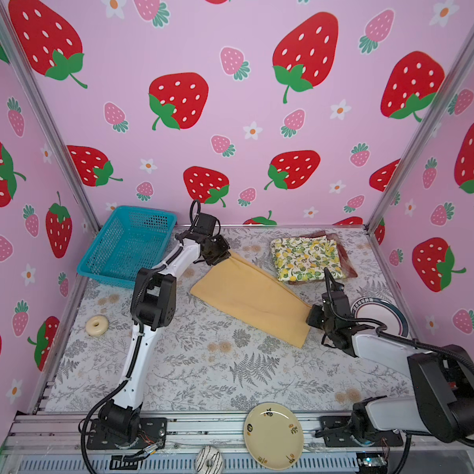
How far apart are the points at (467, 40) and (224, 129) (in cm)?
68.2
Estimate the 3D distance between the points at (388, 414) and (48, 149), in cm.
117.4
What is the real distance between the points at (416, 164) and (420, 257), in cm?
32.5
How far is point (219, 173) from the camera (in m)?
1.080
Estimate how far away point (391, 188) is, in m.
1.103
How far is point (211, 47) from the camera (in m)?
0.785
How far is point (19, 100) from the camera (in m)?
0.799
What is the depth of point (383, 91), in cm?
86.6
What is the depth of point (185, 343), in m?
0.915
